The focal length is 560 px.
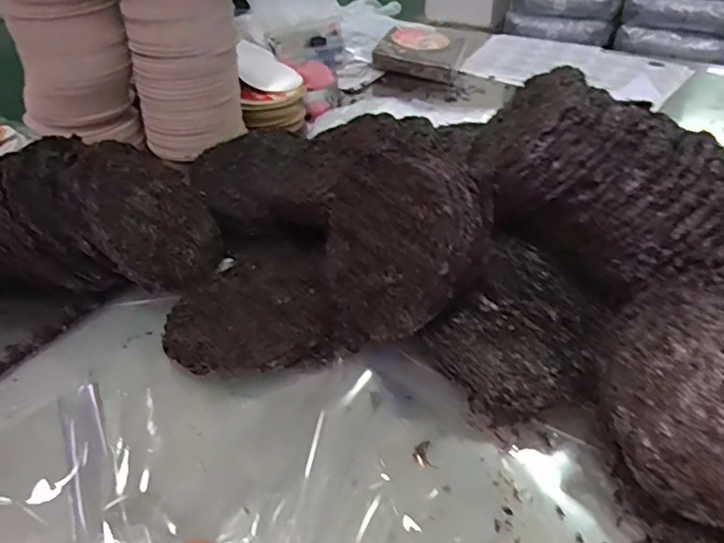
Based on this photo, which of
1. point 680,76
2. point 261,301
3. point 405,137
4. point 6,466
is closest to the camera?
point 6,466

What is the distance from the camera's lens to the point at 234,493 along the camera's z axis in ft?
1.577

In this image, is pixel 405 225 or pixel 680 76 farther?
pixel 680 76

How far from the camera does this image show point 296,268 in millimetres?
677

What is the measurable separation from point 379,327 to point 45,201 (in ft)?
1.331

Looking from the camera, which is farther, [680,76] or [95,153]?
[680,76]

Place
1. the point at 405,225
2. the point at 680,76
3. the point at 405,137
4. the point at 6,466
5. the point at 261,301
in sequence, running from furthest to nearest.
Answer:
the point at 680,76
the point at 405,137
the point at 261,301
the point at 405,225
the point at 6,466

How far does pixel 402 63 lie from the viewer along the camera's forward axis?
1269mm

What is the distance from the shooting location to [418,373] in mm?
587

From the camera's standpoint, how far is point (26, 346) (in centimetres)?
63.3

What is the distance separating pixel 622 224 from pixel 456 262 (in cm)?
17.7

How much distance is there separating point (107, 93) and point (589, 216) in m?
0.704

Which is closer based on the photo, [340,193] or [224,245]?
[340,193]

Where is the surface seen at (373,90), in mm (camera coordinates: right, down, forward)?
(26, -407, 1260)

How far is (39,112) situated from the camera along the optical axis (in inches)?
32.23

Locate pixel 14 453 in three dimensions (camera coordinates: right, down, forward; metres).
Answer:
(-0.270, 0.141, 0.420)

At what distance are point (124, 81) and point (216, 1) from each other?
7.58 inches

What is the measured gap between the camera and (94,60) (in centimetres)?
79.5

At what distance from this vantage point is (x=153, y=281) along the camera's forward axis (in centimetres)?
63.7

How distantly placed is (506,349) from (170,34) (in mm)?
622

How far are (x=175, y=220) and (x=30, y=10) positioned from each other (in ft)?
1.093

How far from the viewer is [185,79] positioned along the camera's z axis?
0.808 meters

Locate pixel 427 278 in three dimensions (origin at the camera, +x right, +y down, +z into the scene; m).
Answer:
(0.063, 0.007, 0.537)
